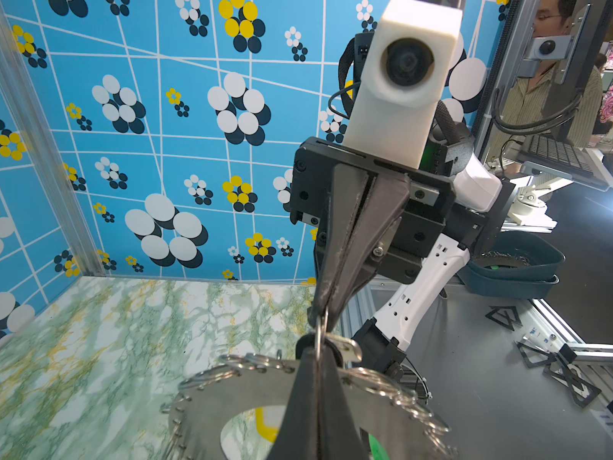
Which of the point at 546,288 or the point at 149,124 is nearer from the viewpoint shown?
the point at 149,124

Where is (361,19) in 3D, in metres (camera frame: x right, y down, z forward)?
(0.110, -0.392, 0.482)

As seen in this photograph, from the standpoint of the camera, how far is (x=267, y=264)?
78.8cm

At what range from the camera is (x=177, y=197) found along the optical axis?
0.685m

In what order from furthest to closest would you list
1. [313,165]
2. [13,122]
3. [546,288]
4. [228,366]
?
[546,288] > [13,122] > [313,165] > [228,366]

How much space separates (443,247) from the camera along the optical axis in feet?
1.379

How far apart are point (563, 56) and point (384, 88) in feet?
2.024

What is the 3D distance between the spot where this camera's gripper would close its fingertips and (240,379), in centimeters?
3.2

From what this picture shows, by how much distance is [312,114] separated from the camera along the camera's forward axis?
1.889 ft

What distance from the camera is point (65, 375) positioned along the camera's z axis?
52.2cm

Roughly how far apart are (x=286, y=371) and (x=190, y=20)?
624mm

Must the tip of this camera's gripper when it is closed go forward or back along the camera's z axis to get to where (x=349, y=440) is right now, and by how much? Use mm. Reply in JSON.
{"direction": "back", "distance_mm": 37}

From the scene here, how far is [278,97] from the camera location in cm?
55.8

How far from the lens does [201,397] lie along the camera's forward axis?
0.111 metres

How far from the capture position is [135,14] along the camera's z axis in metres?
0.487

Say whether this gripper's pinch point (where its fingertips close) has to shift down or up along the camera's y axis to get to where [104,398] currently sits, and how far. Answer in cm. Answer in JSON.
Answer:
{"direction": "down", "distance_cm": 23.4}

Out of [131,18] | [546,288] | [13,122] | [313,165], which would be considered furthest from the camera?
[546,288]

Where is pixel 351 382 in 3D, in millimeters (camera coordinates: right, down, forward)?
(17, 53, 98)

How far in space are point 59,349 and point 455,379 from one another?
2.690 feet

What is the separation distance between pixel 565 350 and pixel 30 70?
1.300m

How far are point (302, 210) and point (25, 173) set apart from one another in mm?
757

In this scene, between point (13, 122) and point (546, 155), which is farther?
point (13, 122)

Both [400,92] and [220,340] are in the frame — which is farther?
[220,340]

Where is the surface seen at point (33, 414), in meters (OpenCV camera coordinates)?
(-0.457, 0.287, 0.470)

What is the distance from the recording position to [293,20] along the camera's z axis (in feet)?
1.591

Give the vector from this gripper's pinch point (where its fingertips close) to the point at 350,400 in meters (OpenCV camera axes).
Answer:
(0.014, 0.015, 0.003)

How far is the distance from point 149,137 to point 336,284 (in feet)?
2.187
